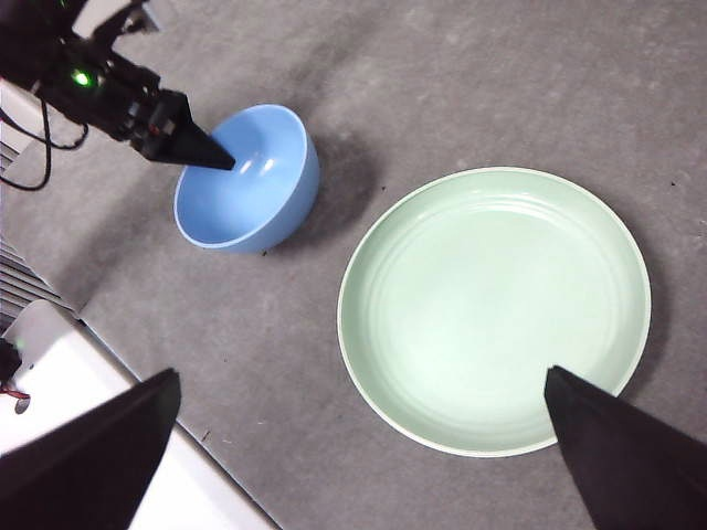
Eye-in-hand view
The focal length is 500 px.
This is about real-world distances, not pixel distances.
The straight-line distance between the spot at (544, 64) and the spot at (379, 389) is 29.7 cm.
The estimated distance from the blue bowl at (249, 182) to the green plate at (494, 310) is 25.5 cm.
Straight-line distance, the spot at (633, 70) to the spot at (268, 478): 40.5 cm.
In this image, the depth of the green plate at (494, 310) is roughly 33.6 cm.
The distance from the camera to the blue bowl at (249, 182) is 46.2 cm.
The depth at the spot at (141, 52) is 68.2 cm.
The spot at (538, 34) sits 43.1 cm from the camera.
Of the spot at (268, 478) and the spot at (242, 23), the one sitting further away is the spot at (242, 23).
